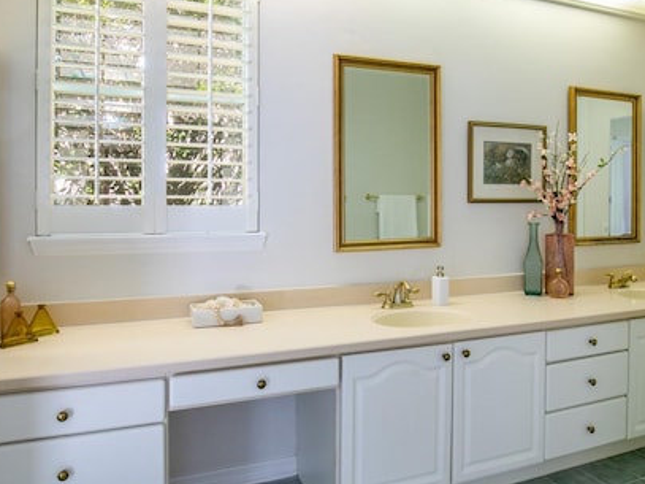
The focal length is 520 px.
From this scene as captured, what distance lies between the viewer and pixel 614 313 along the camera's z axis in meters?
2.32

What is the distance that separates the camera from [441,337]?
204cm

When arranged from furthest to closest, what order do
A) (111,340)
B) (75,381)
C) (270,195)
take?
(270,195), (111,340), (75,381)

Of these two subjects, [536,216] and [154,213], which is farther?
[536,216]

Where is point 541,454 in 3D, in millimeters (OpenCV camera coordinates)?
(963, 931, 2256)

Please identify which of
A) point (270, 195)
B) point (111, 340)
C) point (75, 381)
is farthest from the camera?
point (270, 195)

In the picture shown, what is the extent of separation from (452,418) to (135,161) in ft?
5.38

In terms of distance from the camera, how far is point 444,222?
2.70 m

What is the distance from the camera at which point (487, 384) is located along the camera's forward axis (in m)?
2.13

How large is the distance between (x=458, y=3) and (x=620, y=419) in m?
2.23

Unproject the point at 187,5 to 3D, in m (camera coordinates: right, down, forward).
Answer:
(-0.55, -0.98, 2.21)

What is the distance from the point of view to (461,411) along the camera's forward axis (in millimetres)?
2105

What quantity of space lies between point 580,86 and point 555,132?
35 cm

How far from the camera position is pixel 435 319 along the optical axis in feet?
7.97

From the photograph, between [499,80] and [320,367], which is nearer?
[320,367]

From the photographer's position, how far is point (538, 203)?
2924 mm

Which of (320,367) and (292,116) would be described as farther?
(292,116)

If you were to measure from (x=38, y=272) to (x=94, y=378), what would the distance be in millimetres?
690

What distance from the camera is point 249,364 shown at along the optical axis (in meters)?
1.81

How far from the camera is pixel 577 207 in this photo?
3003mm

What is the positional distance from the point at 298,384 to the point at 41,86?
1.48 m

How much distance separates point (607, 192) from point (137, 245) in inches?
105

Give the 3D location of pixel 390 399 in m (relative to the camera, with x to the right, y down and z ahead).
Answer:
(0.26, 0.60, 2.00)
